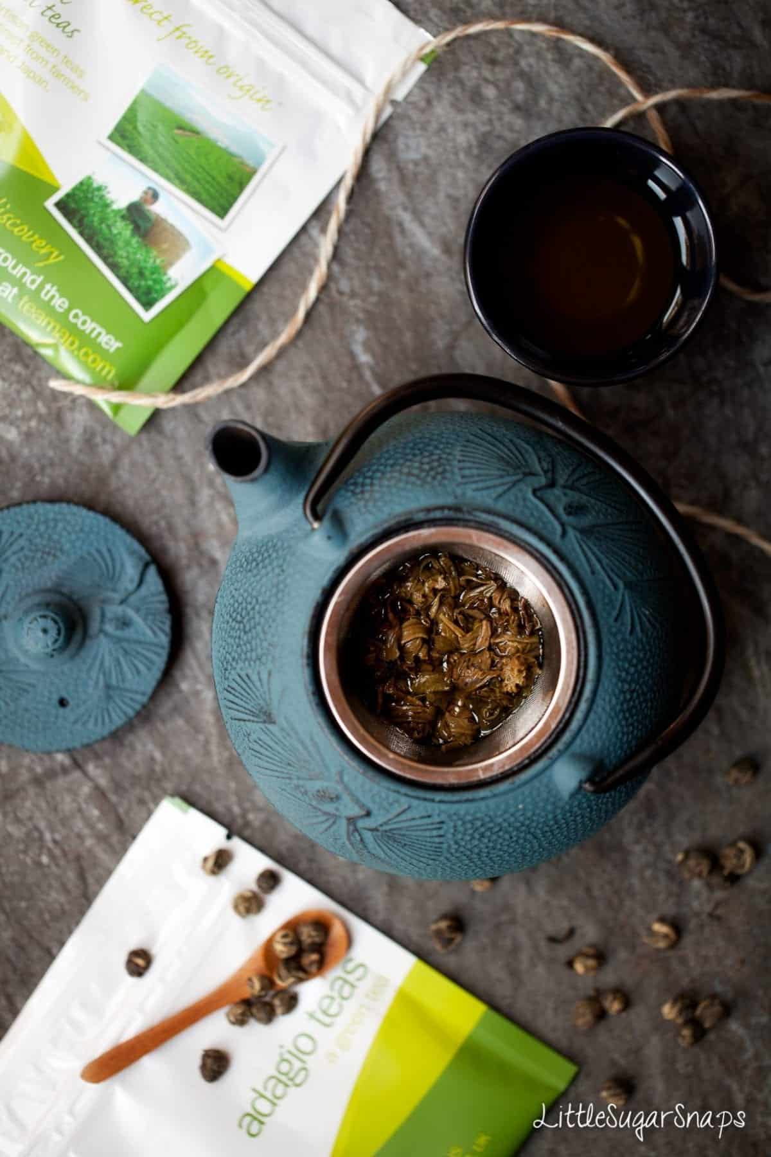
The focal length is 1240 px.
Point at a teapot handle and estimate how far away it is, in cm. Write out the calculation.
Position in the image: (601, 454)
Edge pixels: (407, 384), (719, 679)
Apparent size = √((719 - 407)² + (679 - 384)²) = 429 px
Real size ≈ 11.5 cm
Distance = focal length × real size / apparent size = 1240 × 11.5 / 429 = 33.2 cm
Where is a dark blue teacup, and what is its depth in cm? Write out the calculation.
Position in the image: (590, 256)
Edge pixels: (585, 128), (597, 383)
Apparent size = √((597 - 585)² + (383 - 128)²) = 255 px
Real size ≈ 8.5 cm
Distance = focal length × real size / apparent size = 1240 × 8.5 / 255 = 41.3 cm
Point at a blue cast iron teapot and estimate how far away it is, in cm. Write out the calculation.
Position in the image: (507, 528)
Edge pixels: (230, 559), (708, 701)
Apparent size = √((708 - 230)² + (701 - 559)²) = 499 px
Real size ≈ 13.7 cm
Distance = focal length × real size / apparent size = 1240 × 13.7 / 499 = 34.0 cm
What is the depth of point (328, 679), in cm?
33.3
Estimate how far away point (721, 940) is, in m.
0.458
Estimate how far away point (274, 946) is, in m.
0.449
